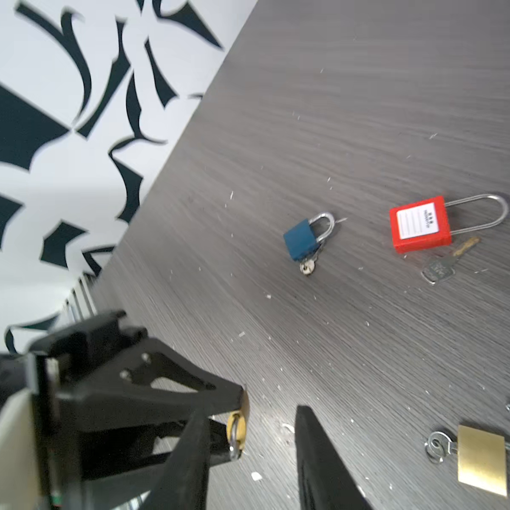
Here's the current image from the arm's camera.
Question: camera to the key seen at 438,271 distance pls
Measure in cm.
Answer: Close to 25.5 cm.

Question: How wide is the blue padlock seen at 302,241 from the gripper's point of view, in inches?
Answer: The blue padlock seen at 302,241: about 1.5 in.

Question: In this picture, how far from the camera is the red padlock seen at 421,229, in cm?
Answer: It's roughly 25.7 cm from the lens.

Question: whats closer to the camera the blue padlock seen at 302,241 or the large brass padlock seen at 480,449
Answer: Looks like the large brass padlock.

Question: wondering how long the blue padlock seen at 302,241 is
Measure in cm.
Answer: Around 6.4 cm long.

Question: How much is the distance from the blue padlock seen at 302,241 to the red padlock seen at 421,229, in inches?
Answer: That's roughly 4.8 in.

